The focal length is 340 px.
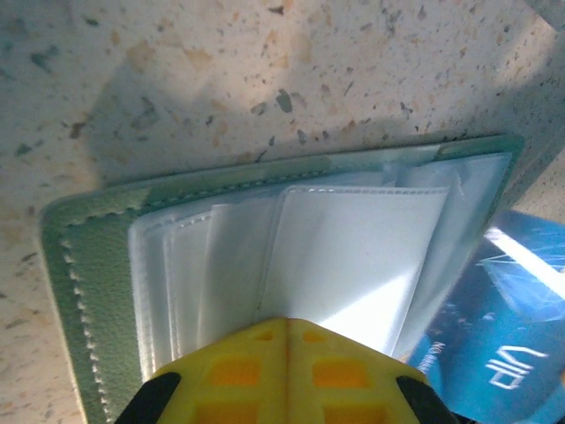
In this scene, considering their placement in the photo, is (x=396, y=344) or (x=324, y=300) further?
(x=396, y=344)

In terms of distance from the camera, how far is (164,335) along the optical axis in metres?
0.07

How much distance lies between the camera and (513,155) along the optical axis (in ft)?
0.47

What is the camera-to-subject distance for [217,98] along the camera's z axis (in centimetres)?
6.0

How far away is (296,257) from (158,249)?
0.115 ft

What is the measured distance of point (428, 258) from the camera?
13.8cm

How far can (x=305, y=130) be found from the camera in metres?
0.07

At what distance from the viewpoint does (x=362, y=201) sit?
0.309 ft

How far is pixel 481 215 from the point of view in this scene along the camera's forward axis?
0.15 meters

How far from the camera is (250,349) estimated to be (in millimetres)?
72

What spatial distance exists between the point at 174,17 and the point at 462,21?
0.252ft

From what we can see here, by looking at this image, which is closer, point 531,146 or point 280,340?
point 280,340

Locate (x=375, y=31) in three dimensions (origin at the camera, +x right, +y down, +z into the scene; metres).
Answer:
(0.020, -0.039, 0.074)

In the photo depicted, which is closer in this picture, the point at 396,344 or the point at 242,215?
the point at 242,215

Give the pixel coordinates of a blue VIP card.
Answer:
[508, 341]

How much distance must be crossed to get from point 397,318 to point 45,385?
0.12 metres

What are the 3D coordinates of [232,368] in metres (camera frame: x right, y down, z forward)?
(-0.010, 0.032, 0.069)

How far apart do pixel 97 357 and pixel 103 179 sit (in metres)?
0.04
